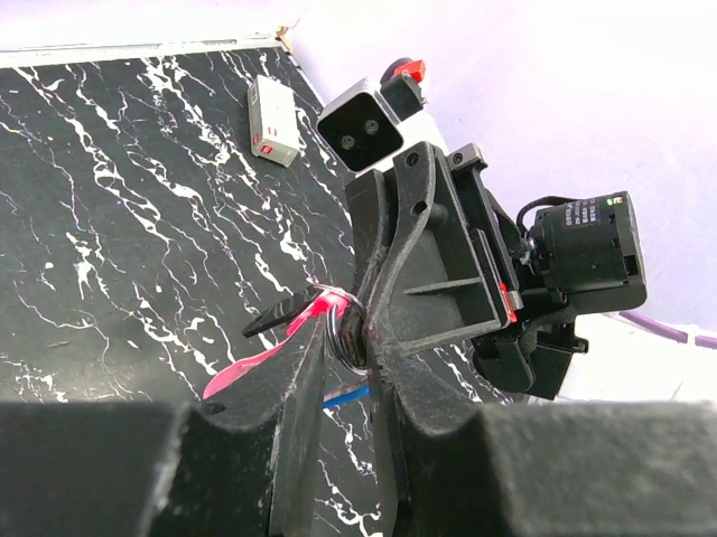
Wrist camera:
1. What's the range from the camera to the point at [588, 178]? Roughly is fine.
60 cm
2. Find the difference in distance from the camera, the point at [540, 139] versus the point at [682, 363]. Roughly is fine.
33 cm
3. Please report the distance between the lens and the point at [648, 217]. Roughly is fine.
58 cm
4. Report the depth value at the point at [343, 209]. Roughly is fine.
64 cm
